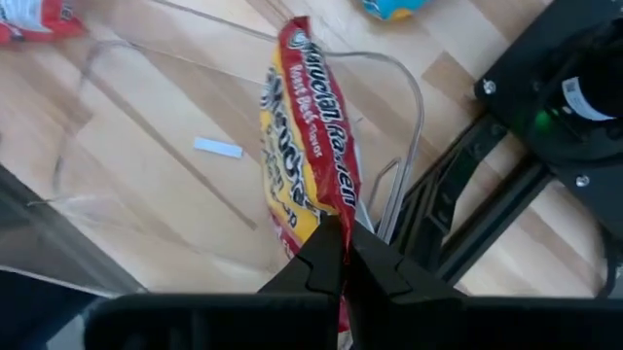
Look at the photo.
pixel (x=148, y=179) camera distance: 10.2 in
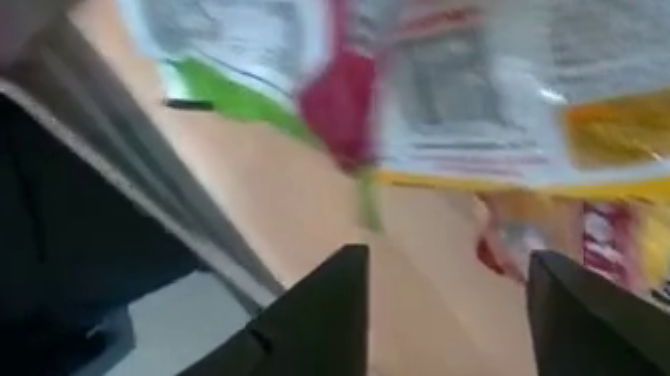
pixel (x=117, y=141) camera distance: 10.4 in
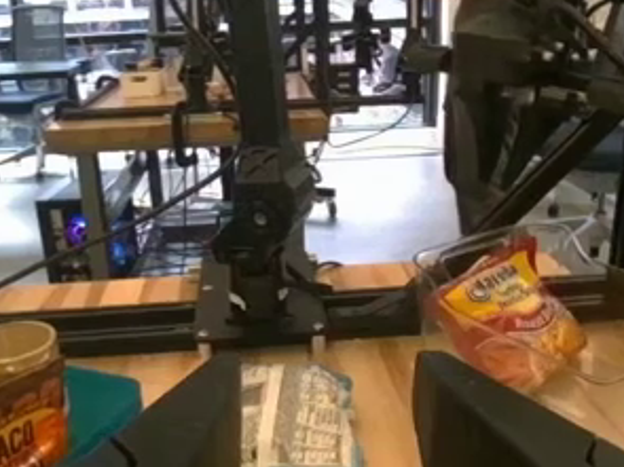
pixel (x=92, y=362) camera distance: 25.0 in
